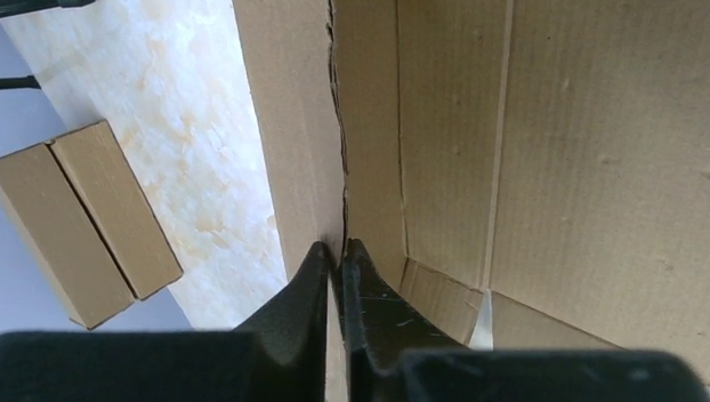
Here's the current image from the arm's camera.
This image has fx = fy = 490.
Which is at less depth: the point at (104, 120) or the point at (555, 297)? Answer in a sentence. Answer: That would be the point at (555, 297).
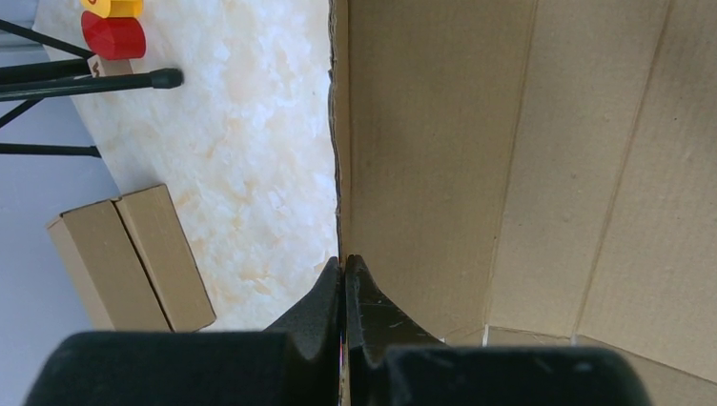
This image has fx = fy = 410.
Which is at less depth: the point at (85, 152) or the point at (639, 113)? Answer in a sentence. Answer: That would be the point at (639, 113).
